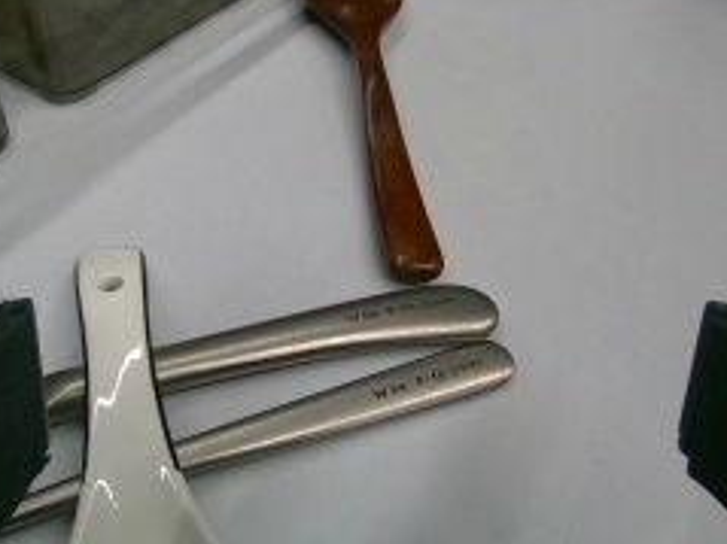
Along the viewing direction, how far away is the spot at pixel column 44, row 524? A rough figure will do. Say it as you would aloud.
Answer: Thirteen centimetres.
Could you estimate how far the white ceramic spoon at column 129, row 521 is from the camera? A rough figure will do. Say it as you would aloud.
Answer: Twelve centimetres.
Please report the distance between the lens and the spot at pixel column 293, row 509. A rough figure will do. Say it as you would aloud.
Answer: Fourteen centimetres.
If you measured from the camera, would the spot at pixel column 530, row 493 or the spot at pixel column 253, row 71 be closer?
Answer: The spot at pixel column 530, row 493.
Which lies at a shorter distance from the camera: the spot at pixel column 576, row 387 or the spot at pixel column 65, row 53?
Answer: The spot at pixel column 576, row 387.
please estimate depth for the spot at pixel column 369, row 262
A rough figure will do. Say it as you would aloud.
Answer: Nineteen centimetres.
